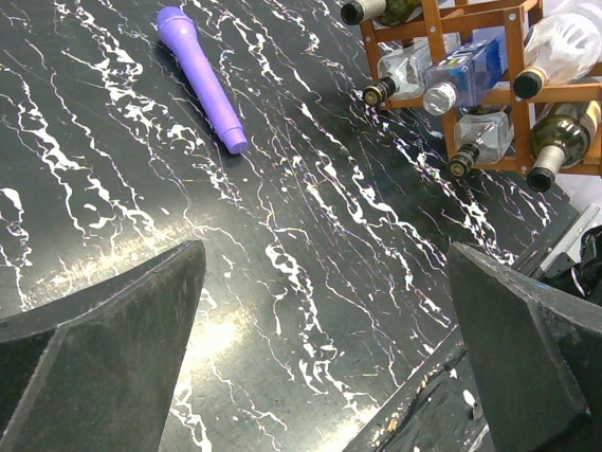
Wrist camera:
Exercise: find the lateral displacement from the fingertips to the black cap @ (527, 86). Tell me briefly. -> 21.7 cm right, more or less.
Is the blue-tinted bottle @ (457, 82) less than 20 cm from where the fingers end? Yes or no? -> no
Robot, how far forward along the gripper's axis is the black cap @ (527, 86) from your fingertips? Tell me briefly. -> About 30.5 cm, forward only.
